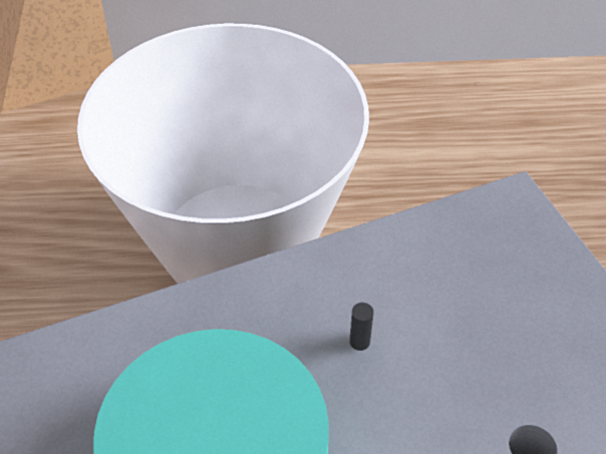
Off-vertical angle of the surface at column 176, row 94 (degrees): 15
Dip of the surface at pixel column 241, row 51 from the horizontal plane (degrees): 76
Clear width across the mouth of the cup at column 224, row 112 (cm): 8.1
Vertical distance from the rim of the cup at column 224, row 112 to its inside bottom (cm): 5.8
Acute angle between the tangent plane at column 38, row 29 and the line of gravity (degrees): 0
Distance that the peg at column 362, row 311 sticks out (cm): 1.1
